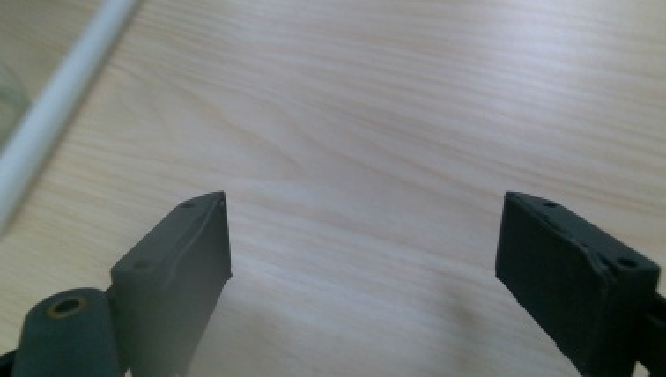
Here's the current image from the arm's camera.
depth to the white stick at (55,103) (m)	0.161
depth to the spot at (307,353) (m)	0.114
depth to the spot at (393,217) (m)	0.138
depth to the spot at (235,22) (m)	0.193
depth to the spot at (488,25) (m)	0.192
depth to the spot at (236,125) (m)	0.158
